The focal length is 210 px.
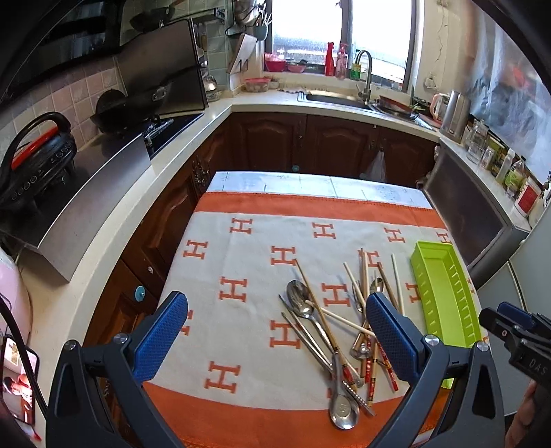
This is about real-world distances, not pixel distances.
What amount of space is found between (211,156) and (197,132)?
17.1 centimetres

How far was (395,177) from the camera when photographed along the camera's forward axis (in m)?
1.019

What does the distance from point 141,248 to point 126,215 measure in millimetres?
101

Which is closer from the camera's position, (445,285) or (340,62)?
(445,285)

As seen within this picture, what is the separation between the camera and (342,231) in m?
0.443

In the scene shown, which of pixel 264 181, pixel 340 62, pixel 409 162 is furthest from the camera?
pixel 340 62

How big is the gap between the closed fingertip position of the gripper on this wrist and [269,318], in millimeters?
210

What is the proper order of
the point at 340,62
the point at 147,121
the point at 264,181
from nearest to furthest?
the point at 264,181 → the point at 147,121 → the point at 340,62

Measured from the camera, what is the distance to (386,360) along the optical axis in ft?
0.805

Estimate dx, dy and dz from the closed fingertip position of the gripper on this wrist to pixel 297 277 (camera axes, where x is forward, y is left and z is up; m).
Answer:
(0.237, -0.042, -0.043)

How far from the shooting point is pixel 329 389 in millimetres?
236

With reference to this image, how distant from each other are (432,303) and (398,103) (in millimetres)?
1112

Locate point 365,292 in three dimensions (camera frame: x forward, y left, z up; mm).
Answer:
(334, -159, -102)

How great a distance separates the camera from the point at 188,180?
0.602 meters

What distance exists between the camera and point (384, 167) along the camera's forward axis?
3.176 ft

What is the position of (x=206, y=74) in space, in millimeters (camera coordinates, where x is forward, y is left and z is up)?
(838, 358, 839)

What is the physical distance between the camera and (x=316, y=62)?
1.106 meters

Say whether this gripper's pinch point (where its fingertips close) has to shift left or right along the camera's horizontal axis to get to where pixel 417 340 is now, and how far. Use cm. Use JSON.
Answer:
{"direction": "right", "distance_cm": 5.8}

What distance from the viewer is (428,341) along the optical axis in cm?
6.0

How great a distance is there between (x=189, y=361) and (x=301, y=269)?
0.250 meters

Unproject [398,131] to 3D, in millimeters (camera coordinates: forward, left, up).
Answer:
(828, -614, 507)

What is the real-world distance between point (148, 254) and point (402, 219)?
63.5cm

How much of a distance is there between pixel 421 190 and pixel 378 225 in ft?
2.721

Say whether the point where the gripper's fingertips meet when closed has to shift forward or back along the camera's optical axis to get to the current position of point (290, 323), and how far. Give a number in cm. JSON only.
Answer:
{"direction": "forward", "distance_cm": 17.8}

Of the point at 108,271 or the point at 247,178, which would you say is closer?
the point at 108,271

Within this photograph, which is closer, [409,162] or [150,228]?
[150,228]

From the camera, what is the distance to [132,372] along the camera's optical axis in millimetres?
52
